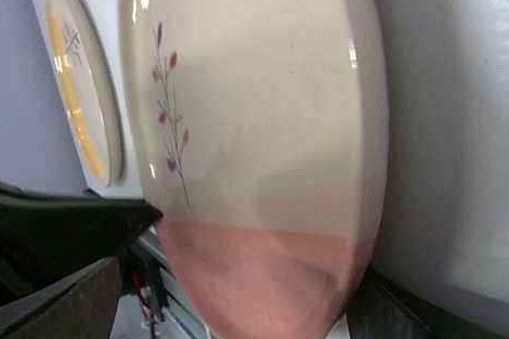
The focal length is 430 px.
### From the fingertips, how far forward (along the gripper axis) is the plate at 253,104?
5.1 centimeters.

